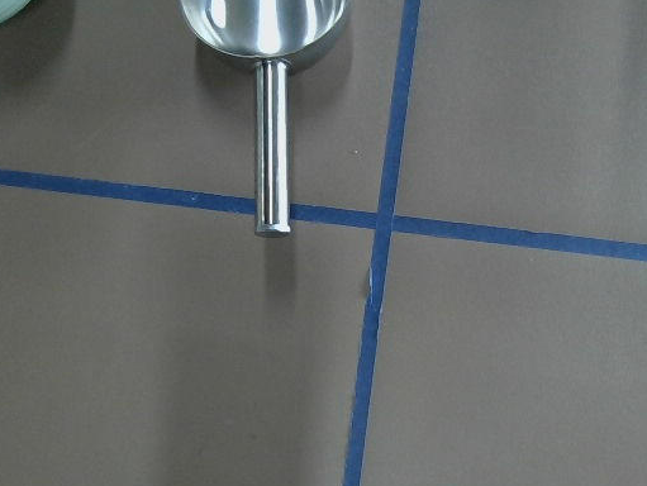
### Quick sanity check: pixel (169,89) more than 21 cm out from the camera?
Yes.

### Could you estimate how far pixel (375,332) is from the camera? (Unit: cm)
Around 35 cm.

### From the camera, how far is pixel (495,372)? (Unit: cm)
Around 34 cm.

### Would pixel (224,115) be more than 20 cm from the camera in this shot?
Yes.

